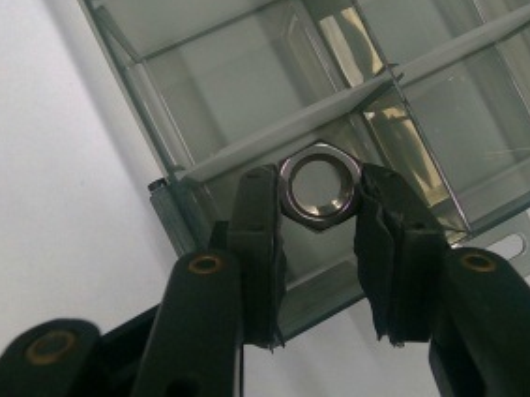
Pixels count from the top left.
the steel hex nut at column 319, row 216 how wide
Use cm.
1.8 cm
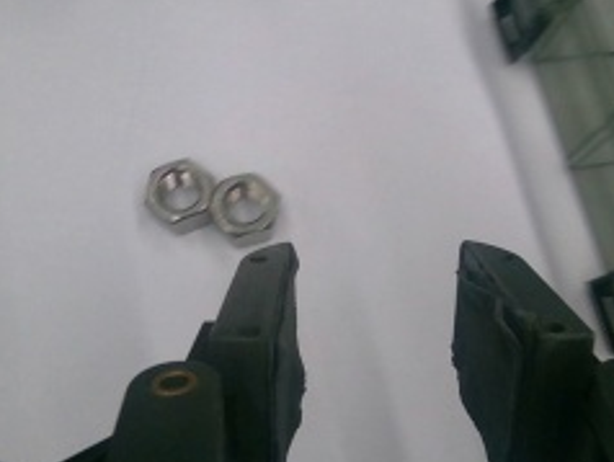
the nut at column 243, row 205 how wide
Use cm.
2.4 cm
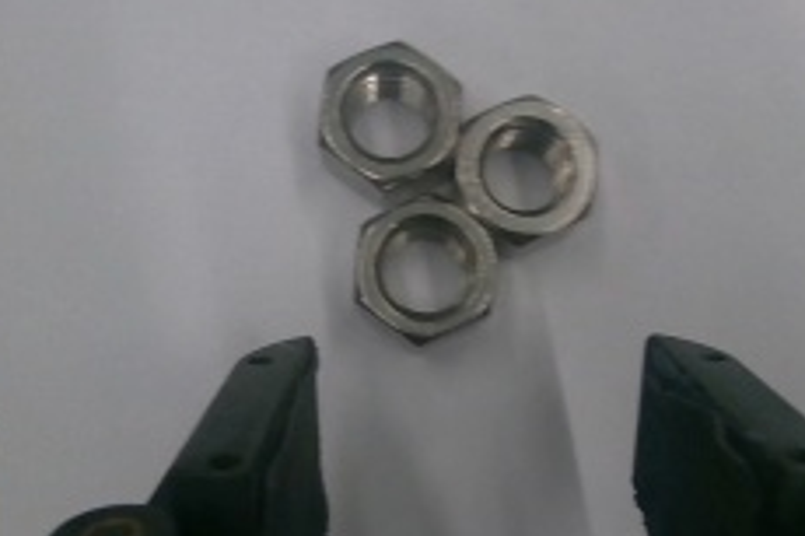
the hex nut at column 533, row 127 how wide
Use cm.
2.2 cm
